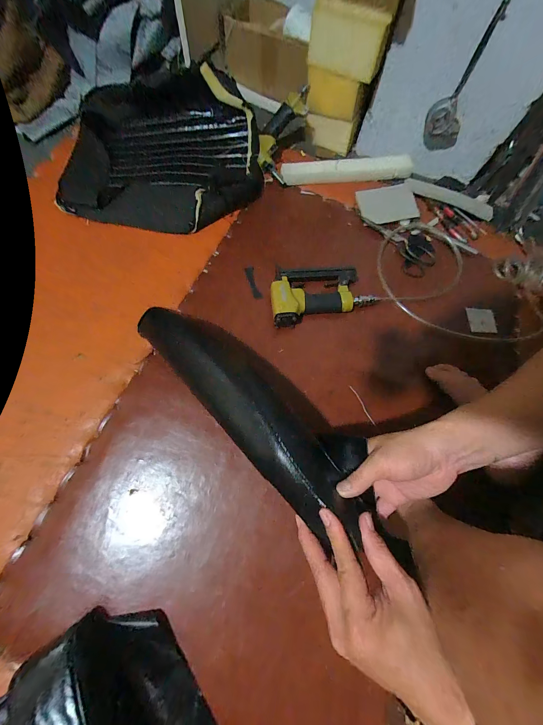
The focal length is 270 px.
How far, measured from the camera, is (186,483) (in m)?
0.458

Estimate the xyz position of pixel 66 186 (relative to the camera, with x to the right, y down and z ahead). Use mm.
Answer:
(-447, -385, 590)

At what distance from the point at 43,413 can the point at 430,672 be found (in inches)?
24.05

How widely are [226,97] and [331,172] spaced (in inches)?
11.40

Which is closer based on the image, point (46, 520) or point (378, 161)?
point (46, 520)

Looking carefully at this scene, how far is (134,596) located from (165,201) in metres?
0.748

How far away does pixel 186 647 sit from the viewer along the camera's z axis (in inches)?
15.04

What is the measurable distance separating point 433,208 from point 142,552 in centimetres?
95.9

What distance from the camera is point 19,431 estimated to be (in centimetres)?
47.2

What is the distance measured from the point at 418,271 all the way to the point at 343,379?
0.333m

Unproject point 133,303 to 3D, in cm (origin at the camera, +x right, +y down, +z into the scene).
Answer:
(-28.3, -12.0, 55.3)

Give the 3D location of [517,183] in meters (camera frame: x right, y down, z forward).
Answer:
(0.675, -0.492, 0.741)

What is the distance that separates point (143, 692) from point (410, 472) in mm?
450

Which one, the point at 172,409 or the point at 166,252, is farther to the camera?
the point at 166,252

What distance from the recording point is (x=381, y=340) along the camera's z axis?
57.9 cm

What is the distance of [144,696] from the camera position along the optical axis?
1.154ft

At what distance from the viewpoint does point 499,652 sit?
0.150 metres

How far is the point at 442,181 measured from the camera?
0.734m

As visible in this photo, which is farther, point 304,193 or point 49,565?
point 304,193

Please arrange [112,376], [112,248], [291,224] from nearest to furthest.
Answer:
[112,376], [112,248], [291,224]

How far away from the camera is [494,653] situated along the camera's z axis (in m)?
0.152

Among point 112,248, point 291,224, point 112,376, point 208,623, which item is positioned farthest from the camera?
point 291,224

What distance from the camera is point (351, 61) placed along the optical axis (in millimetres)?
698
